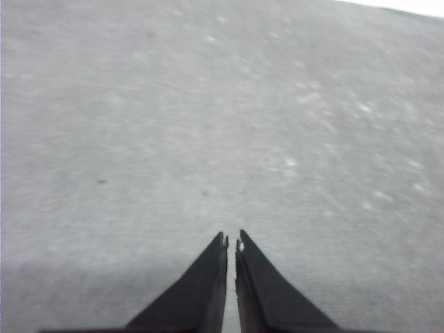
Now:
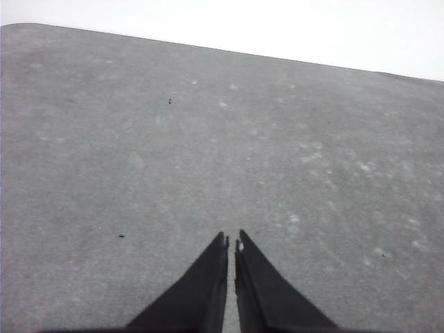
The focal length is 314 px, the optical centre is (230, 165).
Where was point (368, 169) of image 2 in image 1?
[368, 110]
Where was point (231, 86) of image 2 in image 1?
[219, 19]
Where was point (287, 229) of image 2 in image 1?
[283, 173]
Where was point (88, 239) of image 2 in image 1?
[64, 186]
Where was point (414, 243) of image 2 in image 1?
[416, 186]
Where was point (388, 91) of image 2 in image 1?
[390, 27]
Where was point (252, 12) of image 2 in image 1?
out of view
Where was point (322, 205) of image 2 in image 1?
[320, 147]
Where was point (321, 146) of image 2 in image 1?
[319, 86]
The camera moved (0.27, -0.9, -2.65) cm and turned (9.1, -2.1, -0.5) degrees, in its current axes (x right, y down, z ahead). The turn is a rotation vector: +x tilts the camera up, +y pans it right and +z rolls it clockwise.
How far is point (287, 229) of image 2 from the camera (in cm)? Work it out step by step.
In image 1: (283, 173)
Lens distortion: small
Corrected for the turn = (283, 173) rotated by (-9.1, 2.1, 0.5) degrees = (296, 224)
Shift in x = 296 - 287 = 9 px, too small to triangulate
Depth by eye: about 28.5 cm
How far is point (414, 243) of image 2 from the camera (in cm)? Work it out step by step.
In image 1: (416, 186)
Lens distortion: small
Corrected for the turn = (416, 186) rotated by (-9.1, 2.1, 0.5) degrees = (436, 240)
Shift in x = 436 - 414 = 22 px
Pixels from centre = 436 - 230 = 206 px
Depth = (focal length * move right - pixels from centre * move ahead) / shift = (314 * 0.27 - 206 * (-2.65)) / 22 = (84.78 - (-545.9)) / 22 = 630.68 / 22 = 28.7 cm
